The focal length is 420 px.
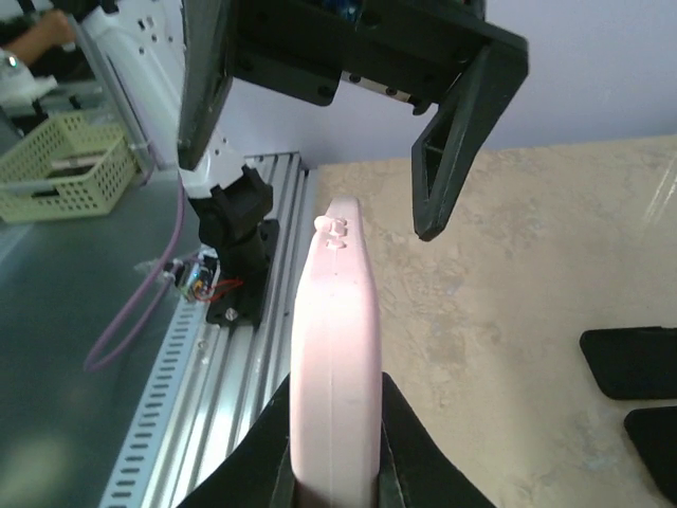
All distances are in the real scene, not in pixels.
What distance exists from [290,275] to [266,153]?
34.6cm

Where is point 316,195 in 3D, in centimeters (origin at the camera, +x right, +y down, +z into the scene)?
(-3.7, -9.5, 69.9)

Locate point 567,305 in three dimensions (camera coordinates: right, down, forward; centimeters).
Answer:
(26.4, 6.2, 47.4)

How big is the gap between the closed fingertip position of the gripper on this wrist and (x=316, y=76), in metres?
0.152

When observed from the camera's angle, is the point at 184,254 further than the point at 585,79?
No

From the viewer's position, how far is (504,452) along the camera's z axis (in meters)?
0.367

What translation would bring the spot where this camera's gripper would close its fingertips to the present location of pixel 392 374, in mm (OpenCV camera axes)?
(57, 96, 342)

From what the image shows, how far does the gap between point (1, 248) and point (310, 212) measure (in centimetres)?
52.7

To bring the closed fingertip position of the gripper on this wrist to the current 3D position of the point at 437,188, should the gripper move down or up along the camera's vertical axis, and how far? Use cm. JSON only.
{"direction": "up", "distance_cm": 5.7}

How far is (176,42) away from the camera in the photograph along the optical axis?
41.1 centimetres

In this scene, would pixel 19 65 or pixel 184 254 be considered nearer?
pixel 184 254

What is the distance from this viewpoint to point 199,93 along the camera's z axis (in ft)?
0.449

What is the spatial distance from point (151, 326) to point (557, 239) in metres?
0.545

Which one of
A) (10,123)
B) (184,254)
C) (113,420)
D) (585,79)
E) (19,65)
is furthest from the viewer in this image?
(19,65)

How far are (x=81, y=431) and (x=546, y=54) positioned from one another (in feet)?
2.728

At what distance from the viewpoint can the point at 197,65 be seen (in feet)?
0.451

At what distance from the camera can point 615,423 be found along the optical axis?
37.3 centimetres

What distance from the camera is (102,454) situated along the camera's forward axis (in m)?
0.409

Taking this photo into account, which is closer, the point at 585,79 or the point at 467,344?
the point at 467,344

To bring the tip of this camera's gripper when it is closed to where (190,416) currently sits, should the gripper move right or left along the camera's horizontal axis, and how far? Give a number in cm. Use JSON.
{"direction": "left", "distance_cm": 15.5}

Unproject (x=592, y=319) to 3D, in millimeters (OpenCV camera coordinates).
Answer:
(283, 75, 457)

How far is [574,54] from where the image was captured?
669 mm

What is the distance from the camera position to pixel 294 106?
2.457 feet

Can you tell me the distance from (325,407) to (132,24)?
44.1 cm

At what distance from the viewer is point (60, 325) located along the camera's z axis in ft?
1.789

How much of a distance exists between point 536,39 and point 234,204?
0.553 metres

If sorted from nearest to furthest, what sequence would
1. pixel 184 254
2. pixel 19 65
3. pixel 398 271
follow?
pixel 398 271
pixel 184 254
pixel 19 65
